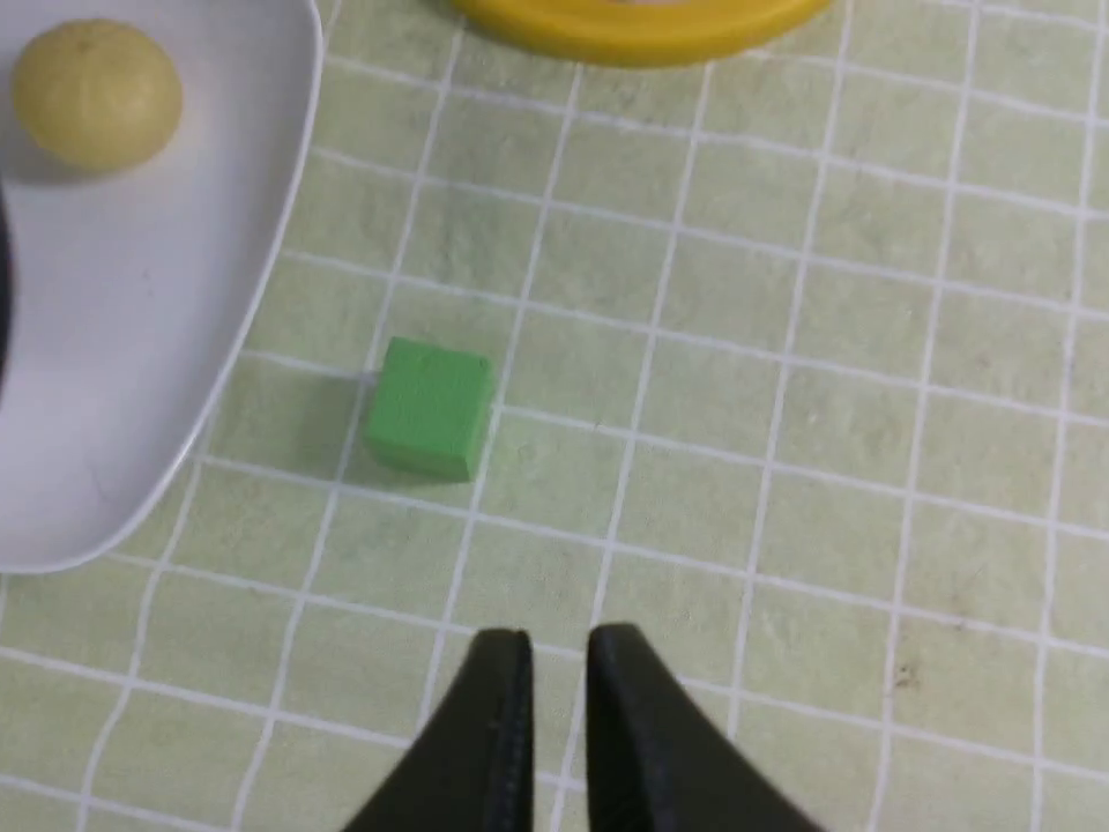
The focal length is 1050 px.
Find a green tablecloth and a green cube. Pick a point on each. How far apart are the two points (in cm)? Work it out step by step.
Green tablecloth: at (788, 440), depth ≈ 36.2 cm
Green cube: at (431, 407), depth ≈ 33.0 cm
Offset across the image ≈ 12.2 cm
Depth offset = 36.2 - 33.0 = 3.2 cm
Distance = √(offset across the image² + depth offset²) = √(12.2² + 3.2²) = 12.6 cm
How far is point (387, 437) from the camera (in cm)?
32.8
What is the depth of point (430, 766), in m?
0.085
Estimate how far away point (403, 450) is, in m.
0.333
